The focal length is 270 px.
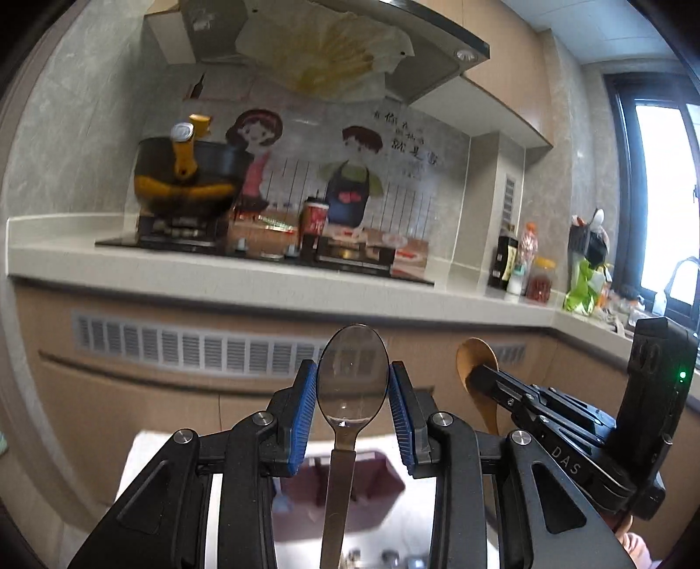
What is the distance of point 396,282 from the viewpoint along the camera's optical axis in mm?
452

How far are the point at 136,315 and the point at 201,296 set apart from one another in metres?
0.13

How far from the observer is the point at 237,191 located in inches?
21.77

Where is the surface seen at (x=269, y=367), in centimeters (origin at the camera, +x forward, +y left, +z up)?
(41.5, 13.3, -11.6)

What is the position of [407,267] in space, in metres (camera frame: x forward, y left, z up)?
(1.088, -0.231, 0.119)

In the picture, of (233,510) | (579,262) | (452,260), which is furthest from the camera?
(452,260)

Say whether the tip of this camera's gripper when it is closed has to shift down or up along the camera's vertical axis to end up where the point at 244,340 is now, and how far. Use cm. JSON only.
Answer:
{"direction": "down", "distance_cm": 3.4}

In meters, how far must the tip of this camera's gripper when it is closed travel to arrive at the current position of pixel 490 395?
0.11

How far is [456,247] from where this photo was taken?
1153 millimetres

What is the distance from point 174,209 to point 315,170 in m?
0.56

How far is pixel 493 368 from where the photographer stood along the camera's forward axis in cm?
17.0

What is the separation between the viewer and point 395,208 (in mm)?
1022

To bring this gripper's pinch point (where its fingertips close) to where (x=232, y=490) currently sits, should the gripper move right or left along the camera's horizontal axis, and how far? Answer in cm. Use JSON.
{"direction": "left", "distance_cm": 2.8}

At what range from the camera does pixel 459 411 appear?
1.997ft

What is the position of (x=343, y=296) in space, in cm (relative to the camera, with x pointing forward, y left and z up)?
(40.0, 1.2, -0.1)

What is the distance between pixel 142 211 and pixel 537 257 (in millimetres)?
1294

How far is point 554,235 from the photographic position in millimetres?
838

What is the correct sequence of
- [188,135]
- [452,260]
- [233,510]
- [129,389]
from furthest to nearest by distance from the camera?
[452,260], [129,389], [188,135], [233,510]

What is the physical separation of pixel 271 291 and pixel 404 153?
2.934ft

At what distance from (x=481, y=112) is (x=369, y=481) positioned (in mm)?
1201

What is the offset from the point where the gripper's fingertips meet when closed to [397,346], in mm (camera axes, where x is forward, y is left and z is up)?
(357, -86, -59)

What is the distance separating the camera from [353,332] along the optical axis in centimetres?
14.3

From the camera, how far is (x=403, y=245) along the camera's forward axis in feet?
3.50

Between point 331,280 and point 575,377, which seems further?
point 575,377

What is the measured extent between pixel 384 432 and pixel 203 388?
1.259ft

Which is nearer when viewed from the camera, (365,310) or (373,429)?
(365,310)

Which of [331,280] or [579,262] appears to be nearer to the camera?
[331,280]
